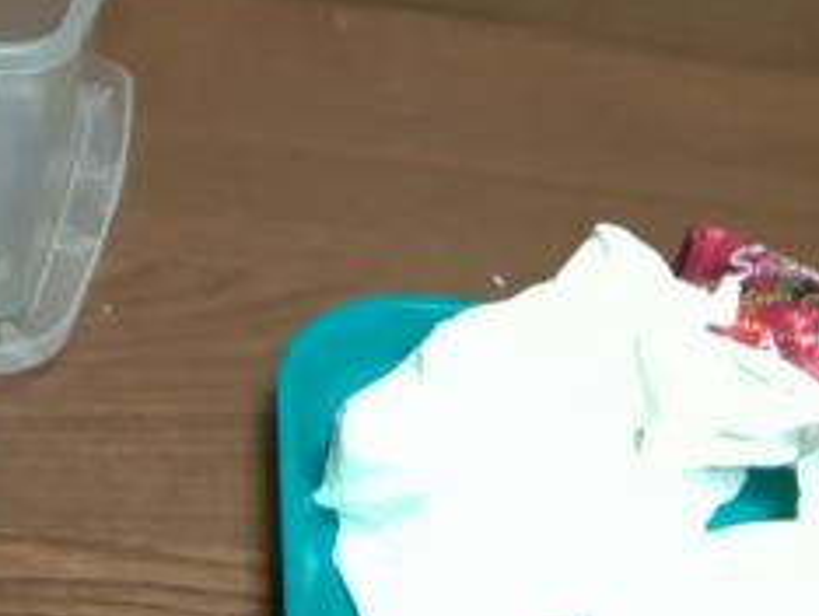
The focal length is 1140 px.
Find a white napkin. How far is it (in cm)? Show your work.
Location: (547, 449)
Endpoints: (529, 287), (652, 562)
Apparent size = √((652 - 529)² + (562 - 287)²) = 301 px
Actual size ≈ 8.7 cm
Distance from the camera = focal length · actual size / apparent size = 1140 · 8.7 / 301 = 33.0 cm
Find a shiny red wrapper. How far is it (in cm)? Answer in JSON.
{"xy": [810, 323], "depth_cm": 37.3}
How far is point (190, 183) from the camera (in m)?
0.440
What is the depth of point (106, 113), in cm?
44.9
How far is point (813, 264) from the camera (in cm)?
47.7
